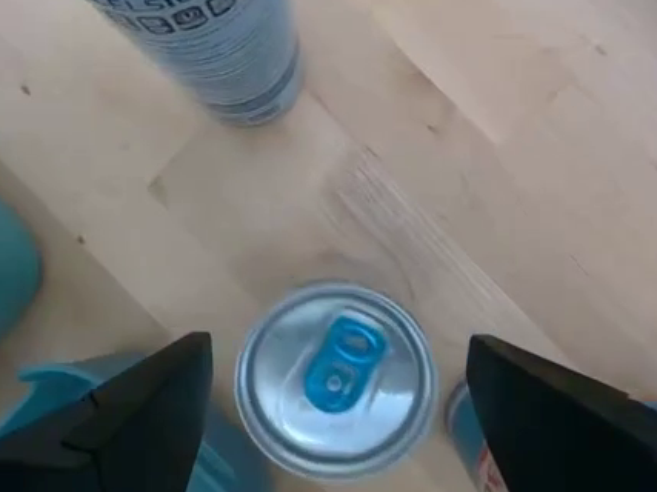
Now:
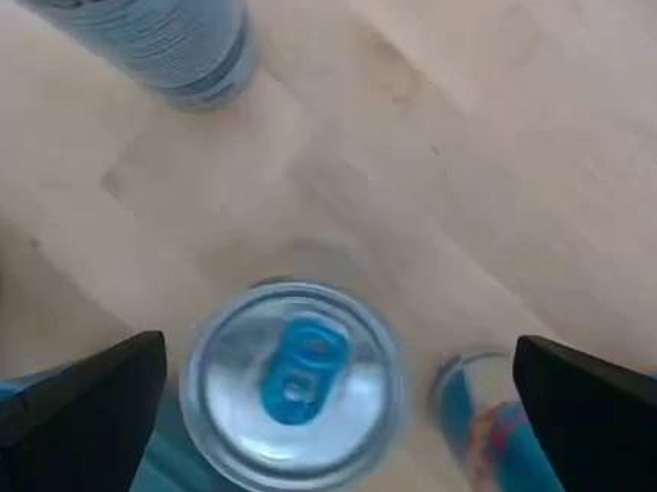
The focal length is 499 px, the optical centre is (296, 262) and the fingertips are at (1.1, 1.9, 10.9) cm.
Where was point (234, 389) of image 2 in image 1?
[280, 379]
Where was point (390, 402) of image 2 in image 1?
[421, 397]
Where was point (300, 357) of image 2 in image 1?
[342, 352]
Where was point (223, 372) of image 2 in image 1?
[271, 363]
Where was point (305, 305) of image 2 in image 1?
[349, 305]
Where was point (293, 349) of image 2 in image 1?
[336, 345]
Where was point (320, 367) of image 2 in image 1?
[359, 362]
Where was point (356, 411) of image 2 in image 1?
[389, 404]
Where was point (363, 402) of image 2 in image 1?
[397, 396]
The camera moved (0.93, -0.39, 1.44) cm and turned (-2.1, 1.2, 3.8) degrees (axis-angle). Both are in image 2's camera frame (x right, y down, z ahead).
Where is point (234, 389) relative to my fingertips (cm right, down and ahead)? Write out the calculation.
Match in image 1: (280, 379)
Lens distortion: small
Corrected for the turn = (280, 379) rotated by (2.1, -1.2, -3.8) degrees = (277, 361)
Parallax in x = 277 - 234 = 43 px
Pixels from centre = 277 - 296 = -19 px
Depth = (focal length * move right - pixels from centre * move ahead) / parallax = (499 * 0.93 - (-19) * 1.44) / 43 = (464.07 - (-27.36)) / 43 = 491.43 / 43 = 11.4 cm
Right of the camera = (x - centre x) * depth / focal length = (234 - 296) * 11.4 / 499 = -1.4 cm
Down from the camera = (y - centre y) * depth / focal length = (389 - 262) * 11.4 / 499 = 2.9 cm
From the fingertips = (right, down, depth) - fingertips = (-1.4, 2.9, 11.4) - (1.1, 1.9, 10.9) = (-2.5, 1.0, 0.5) cm
Between the fingers? maybe
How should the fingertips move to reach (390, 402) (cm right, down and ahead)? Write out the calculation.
Match in image 1: (421, 397)
Lens distortion: small
Corrected for the turn = (421, 397) rotated by (2.1, -1.2, -3.8) degrees = (417, 369)
Parallax in y = 369 - 402 = -33 px
Pixels from centre = 369 - 262 = 107 px
Depth = (focal length * move down - pixels from centre * move ahead) / parallax = (499 * (-0.39) - 107 * 1.44) / (-33) = (-194.61 - 154.08) / (-33) = -348.69 / (-33) = 10.6 cm
Right of the camera = (x - centre x) * depth / focal length = (390 - 296) * 10.6 / 499 = 2.0 cm
Down from the camera = (y - centre y) * depth / focal length = (402 - 262) * 10.6 / 499 = 3.0 cm
From the fingertips = (right, down, depth) - fingertips = (2.0, 3.0, 10.6) - (1.1, 1.9, 10.9) = (0.9, 1.1, -0.3) cm
Between the fingers? yes
